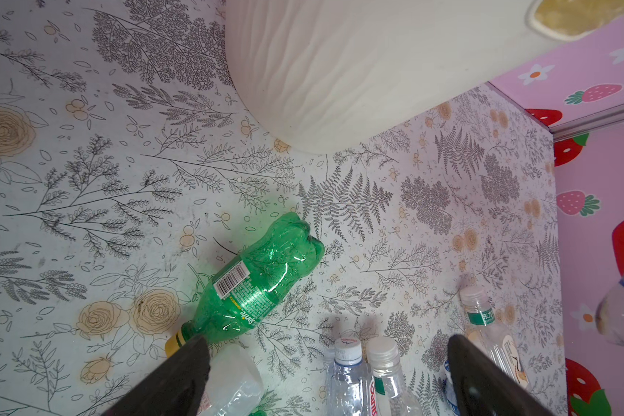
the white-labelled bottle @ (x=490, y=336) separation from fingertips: 42.3 cm.
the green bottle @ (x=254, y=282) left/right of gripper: Left.
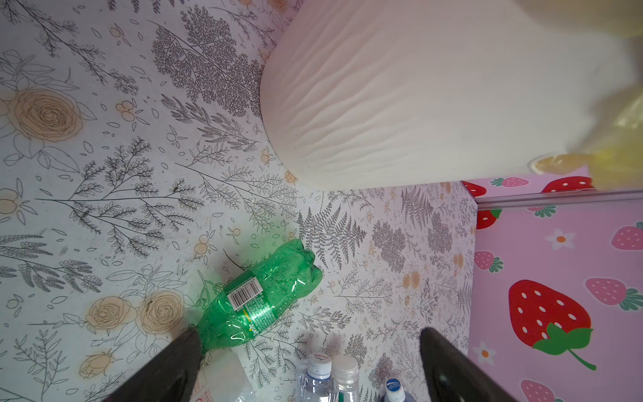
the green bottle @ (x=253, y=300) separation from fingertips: 14.4 cm.
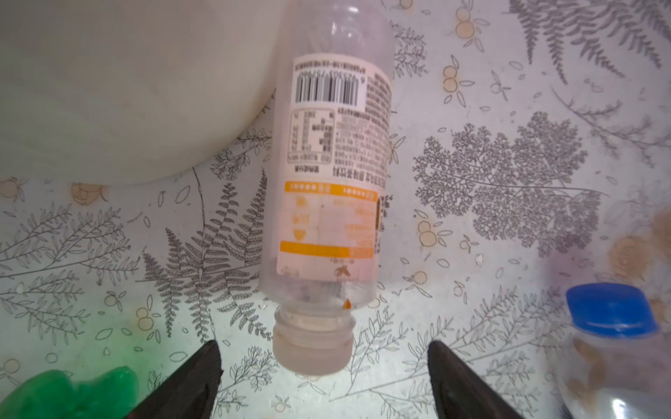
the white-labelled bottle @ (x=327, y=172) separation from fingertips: 6.8 cm.
